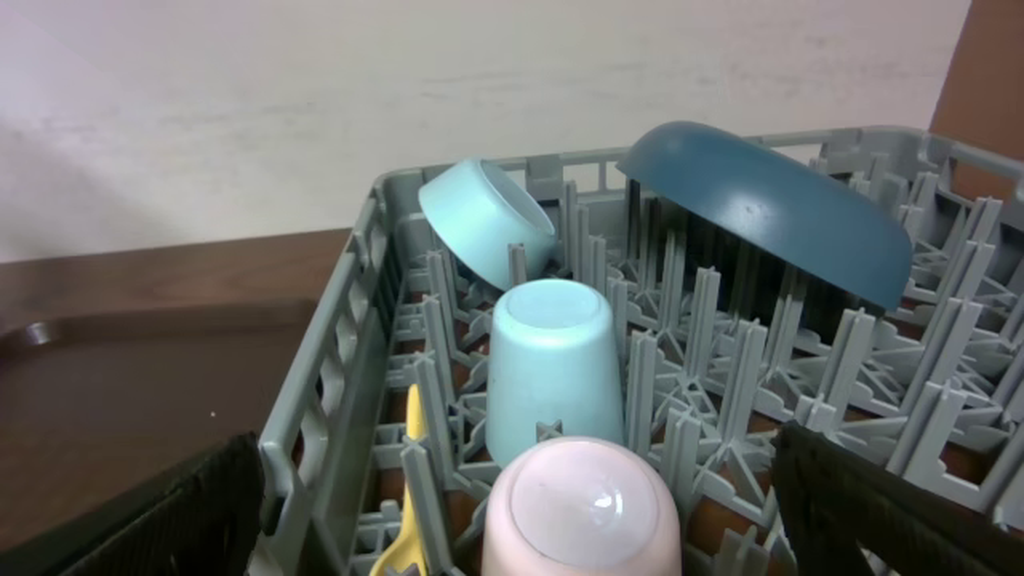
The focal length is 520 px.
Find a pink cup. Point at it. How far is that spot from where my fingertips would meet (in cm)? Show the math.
Where the fingertips would meet: pixel (506, 476), depth ≈ 9.5 cm
Pink cup: pixel (581, 506), depth ≈ 15.3 cm
Forward = object depth − fingertip depth = 15.3 − 9.5 = 5.8 cm
Right of the fingertips ≈ 2.2 cm
Down from the fingertips ≈ 3.0 cm
Straight-line distance = √(forward² + right² + down²) = √(5.8² + 2.2² + 3.0²) = 6.9 cm
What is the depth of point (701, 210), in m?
0.281
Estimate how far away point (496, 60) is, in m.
0.549
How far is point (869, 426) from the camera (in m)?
0.281
